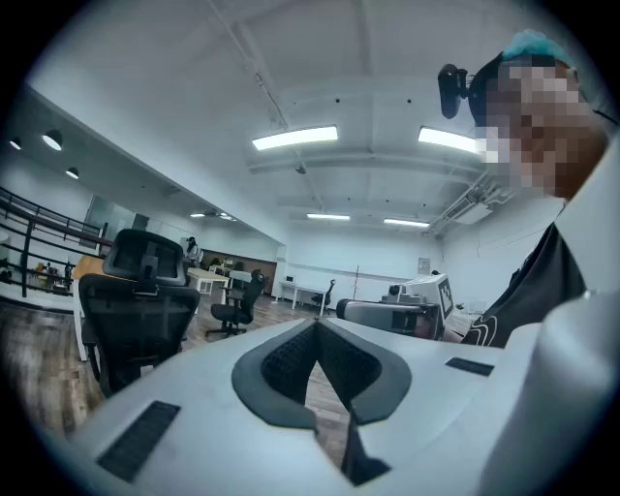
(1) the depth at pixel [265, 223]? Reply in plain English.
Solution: Roughly 4.22m.
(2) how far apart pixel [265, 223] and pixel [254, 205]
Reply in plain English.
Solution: My estimate is 0.67m.
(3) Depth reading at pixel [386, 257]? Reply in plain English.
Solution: Estimated at 4.52m.
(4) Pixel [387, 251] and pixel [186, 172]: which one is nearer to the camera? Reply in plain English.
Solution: Pixel [186, 172] is closer to the camera.
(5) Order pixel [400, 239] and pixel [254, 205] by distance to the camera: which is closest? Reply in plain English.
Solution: It looks like pixel [254, 205] is nearer.
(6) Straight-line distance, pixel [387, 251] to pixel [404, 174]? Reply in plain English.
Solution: It comes to 2.61m.
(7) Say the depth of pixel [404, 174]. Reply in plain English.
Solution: That's 2.65m.
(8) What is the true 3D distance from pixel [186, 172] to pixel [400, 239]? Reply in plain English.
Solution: My estimate is 5.89m.
